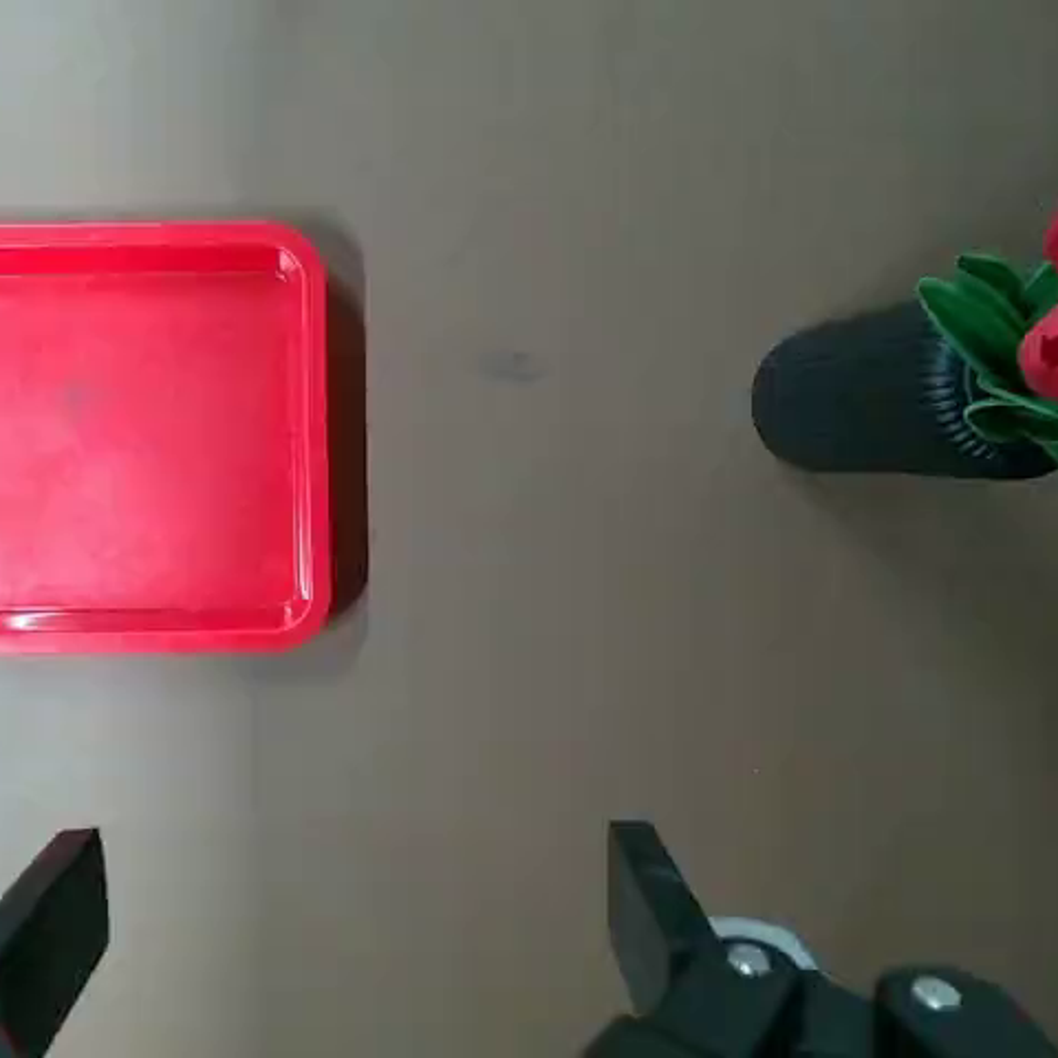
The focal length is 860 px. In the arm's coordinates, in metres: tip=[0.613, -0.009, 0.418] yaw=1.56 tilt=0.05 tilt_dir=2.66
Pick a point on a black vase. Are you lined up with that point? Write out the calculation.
Black vase: at (856, 395)
Going straight down, the gripper lands at: (387, 569)
Offset right in the image: about 0.245 m
Offset up in the image: about 0.103 m
Image right, in the arm's axes = (cos(yaw), sin(yaw)) = (cos(1.56), sin(1.56)) = (0.011, 1.000)
Image up, in the arm's axes = (-sin(yaw), cos(yaw)) = (-1.000, 0.011)
Move = offset right * image right + offset up * image up = 0.245 * (0.011, 1.000) + 0.103 * (-1.000, 0.011) = (-0.100, 0.246) m
Goal = tip + move = (0.613, -0.009) + (-0.100, 0.246) = (0.513, 0.237) m
Distance to move = sqrt((-0.100)^2 + 0.246^2) = 0.266 m
Lined up (within 0.02 m)? 0.266 >= 0.02, so no
